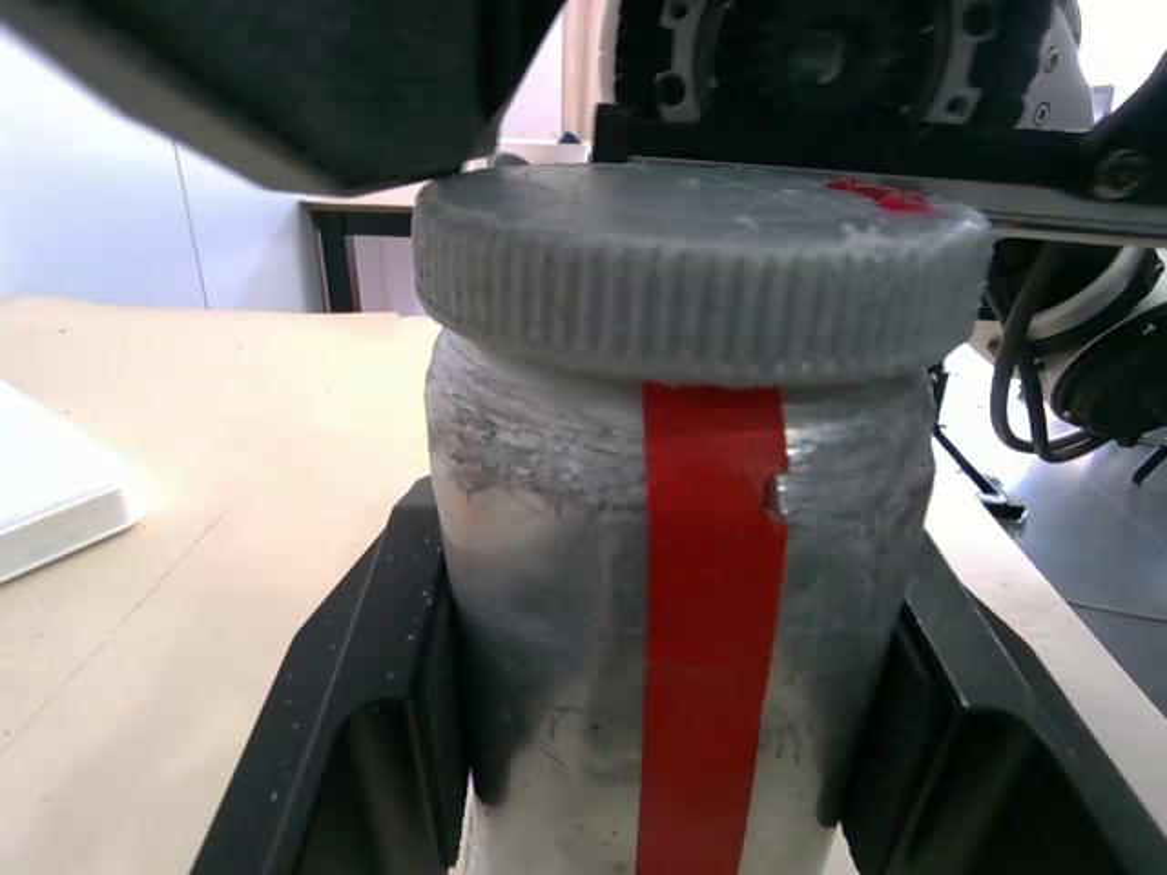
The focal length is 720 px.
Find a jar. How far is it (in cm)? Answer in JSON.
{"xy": [620, 602], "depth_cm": 5.6}
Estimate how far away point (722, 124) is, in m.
0.097
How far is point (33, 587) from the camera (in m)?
0.310
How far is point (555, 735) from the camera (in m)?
0.062
